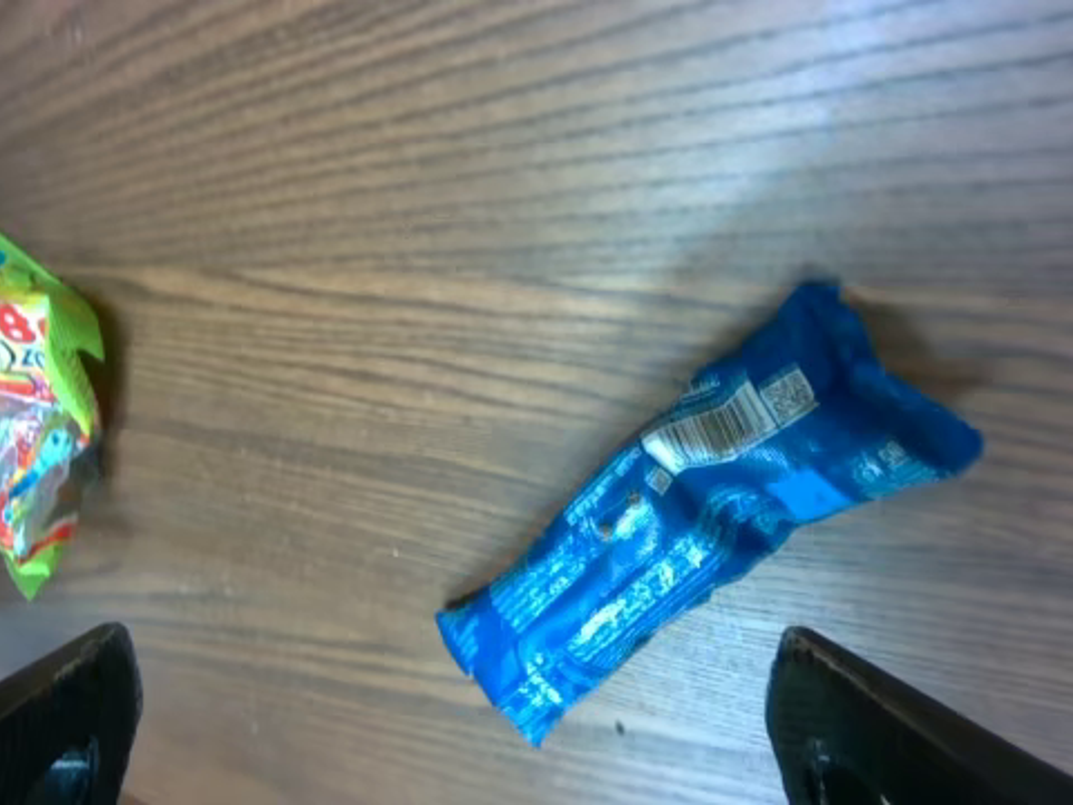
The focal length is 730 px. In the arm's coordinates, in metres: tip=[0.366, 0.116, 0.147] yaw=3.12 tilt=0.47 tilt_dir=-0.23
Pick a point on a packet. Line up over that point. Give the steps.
Packet: at (12, 325)
Where the gripper would land: (672, 365)
Gap right in the picture ≈ -0.285 m
Gap up in the picture ≈ -0.013 m, after correcting for the viewing angle (in raw pixels, the point is above the landing spot)
Picture right, in the arm's axes = (cos(yaw), sin(yaw)) = (cos(3.12), sin(3.12)) = (-1.000, 0.022)
Picture up, in the arm's axes = (-sin(yaw), cos(yaw)) = (-0.022, -1.000)
Move = gap right × picture right + gap up × picture up = -0.285 × (-1.000, 0.022) + (-0.013) × (-0.022, -1.000) = (0.285, 0.007) m
Target = tip + move = (0.366, 0.116) + (0.285, 0.007) = (0.651, 0.123) m
Length of the move = √(0.285² + 0.007²) = 0.285 m
Already lined up (within 0.02 m)? 0.285 ≥ 0.02, so no
